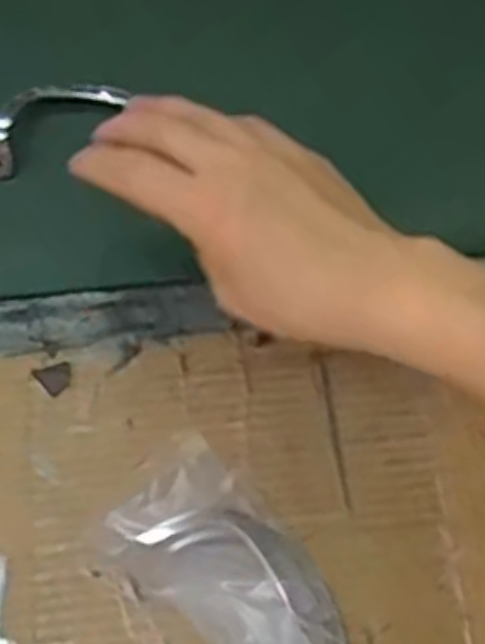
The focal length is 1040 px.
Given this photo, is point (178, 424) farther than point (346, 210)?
Yes

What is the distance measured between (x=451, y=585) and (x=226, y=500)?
4.44 inches

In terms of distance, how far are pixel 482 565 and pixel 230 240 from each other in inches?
7.80

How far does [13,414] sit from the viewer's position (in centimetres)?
50.2

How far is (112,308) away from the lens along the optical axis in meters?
0.529

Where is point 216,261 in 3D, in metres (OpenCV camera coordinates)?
(-0.011, -0.026, 0.441)

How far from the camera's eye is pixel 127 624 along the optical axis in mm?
468

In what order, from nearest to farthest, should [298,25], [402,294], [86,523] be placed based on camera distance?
[402,294]
[86,523]
[298,25]

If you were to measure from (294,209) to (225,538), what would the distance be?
152 mm

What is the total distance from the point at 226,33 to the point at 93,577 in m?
0.376

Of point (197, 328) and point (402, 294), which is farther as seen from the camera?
point (197, 328)

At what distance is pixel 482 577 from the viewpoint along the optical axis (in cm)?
48.7

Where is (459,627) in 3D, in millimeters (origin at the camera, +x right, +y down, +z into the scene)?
(100, 140, 478)

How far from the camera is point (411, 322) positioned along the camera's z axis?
0.405 m

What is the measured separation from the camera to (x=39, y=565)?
0.475 meters

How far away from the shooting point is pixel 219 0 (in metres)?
0.678

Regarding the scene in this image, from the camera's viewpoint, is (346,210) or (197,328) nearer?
(346,210)

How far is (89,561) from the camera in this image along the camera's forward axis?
47.8cm

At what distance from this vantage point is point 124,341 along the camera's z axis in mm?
521

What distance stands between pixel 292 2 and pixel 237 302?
31.7 cm

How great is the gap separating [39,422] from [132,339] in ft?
0.205

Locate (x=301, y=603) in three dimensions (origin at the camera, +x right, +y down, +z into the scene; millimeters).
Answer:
(26, 126, 464)

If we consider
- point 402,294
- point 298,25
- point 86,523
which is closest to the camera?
point 402,294
